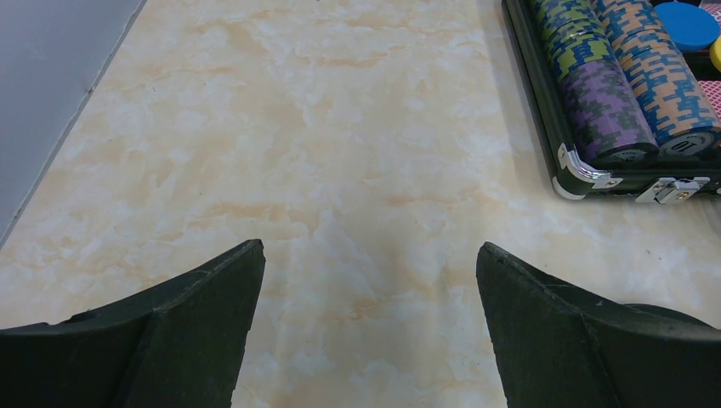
Query: Okay, the spot at pixel <468, 111> versus the spot at pixel <570, 226>: which one's closer to the camera?
Result: spot at pixel <570, 226>
Query: Okay, the spot at pixel <208, 31> versus the table seen at <370, 246>: which one's closer to the camera?
Result: table seen at <370, 246>
Query: Okay, the spot at pixel <451, 160> versus the spot at pixel <514, 280>: which one's closer to the camera?
Result: spot at pixel <514, 280>
Query: need distance the spot at pixel <208, 31> to the table seen at <370, 246>
(Unit: cm) Number only.
Result: 24
Query: What is the distance between the spot at pixel <570, 226> and the spot at pixel <532, 178>, measured point to point in cm? Number only.
Result: 4
Query: Work out how far the spot at pixel <532, 178> is from the camera's viewpoint. (Unit: cm) Number only.
Result: 25
Query: what is distance of the spot at pixel <149, 261> to the camera
(Unit: cm) Number only.
Result: 22
